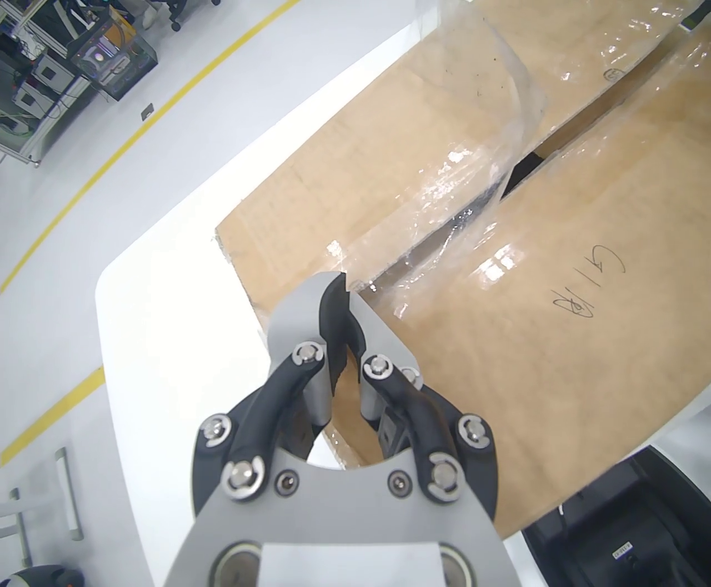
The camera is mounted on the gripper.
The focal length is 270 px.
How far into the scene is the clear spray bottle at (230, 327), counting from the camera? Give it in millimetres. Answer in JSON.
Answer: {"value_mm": null}
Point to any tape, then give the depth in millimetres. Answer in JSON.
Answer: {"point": [444, 178], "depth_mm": 136}
